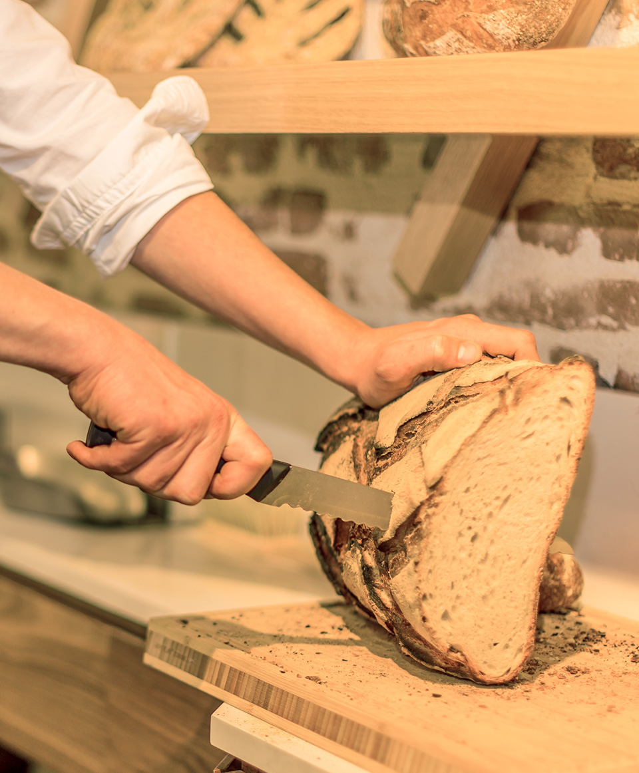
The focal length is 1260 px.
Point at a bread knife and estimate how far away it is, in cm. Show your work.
Location: (303, 489)
Edge pixels: (87, 434), (389, 512)
Size in the image = sqrt((389 - 87)^2 + (512 - 434)^2) = 312 px
Physical size: about 21.0 cm
Depth = focal length * physical size / size in the image = 1260 * 21.0 / 312 = 84.8 cm
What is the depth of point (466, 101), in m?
0.871
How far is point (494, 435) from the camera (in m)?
0.816
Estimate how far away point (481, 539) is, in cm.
82.4
